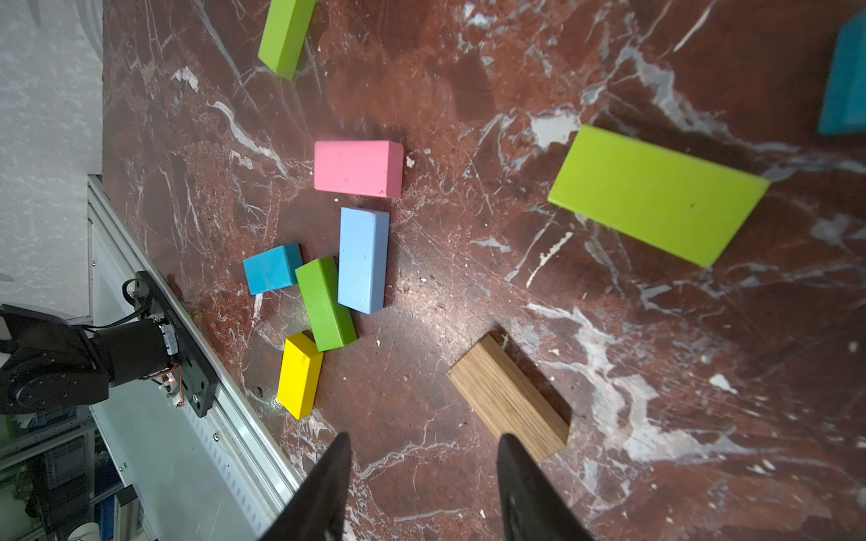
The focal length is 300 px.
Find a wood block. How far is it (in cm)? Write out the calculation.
Pixel: (509, 404)
Endpoints: (486, 424), (532, 385)
Size in the image = sqrt((532 - 486)^2 + (424 - 385)^2) = 60 px
True size ≈ 3.1 cm
Distance from the camera = focal length * true size / size in the image = 300 * 3.1 / 60 = 15.5 cm
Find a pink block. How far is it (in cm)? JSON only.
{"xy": [359, 167], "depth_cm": 18.1}
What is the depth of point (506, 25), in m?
0.142
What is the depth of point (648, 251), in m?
0.127
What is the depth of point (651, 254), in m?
0.126
